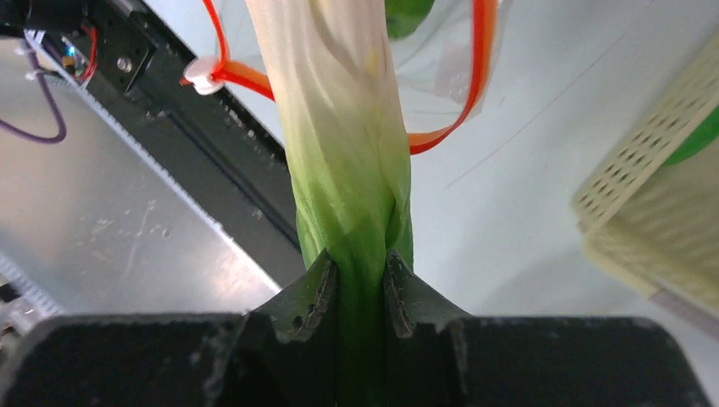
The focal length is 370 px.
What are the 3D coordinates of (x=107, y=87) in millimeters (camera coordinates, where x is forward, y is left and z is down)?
(408, 289, -133)

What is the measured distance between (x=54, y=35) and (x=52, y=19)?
0.069 meters

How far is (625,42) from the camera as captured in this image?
0.281 meters

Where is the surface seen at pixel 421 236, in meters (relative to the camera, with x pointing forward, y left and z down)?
(0.376, -0.061, 0.032)

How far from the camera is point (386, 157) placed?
121 mm

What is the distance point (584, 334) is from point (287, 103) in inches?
4.09

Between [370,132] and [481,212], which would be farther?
[481,212]

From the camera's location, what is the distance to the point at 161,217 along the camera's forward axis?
456mm

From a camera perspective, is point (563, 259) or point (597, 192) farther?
point (563, 259)

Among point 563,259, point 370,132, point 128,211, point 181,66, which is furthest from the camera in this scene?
point 128,211

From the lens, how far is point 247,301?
1.518 ft

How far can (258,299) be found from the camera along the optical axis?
45.7cm

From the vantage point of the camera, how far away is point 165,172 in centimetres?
42.6

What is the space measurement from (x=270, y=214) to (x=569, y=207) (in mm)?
303

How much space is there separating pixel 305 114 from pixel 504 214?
11.09 inches

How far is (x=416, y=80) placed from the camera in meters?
0.329

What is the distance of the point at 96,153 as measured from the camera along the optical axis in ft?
1.478

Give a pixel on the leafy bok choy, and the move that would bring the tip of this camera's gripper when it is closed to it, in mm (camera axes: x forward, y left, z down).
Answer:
(339,127), offset (-35, 7, -41)
